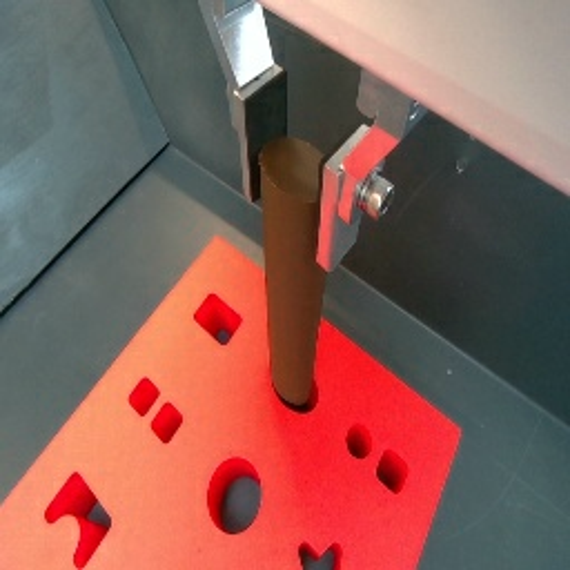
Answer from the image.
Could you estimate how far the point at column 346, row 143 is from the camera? Approximately 0.115 m.
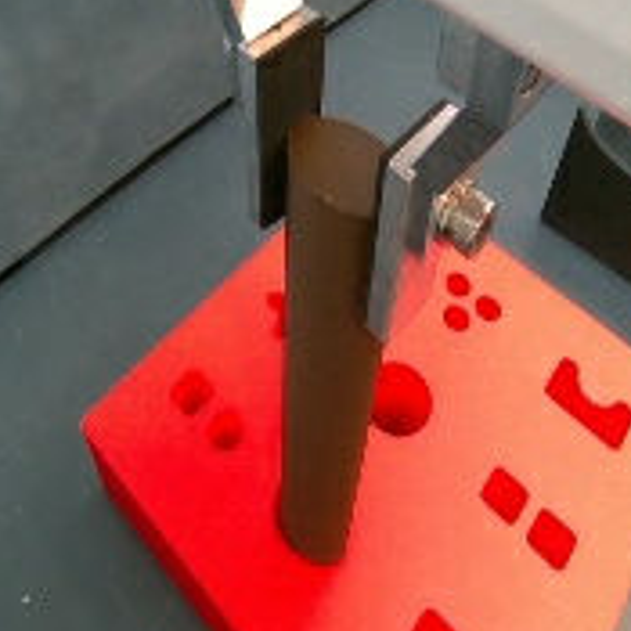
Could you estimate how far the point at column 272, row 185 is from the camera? Approximately 0.154 m.
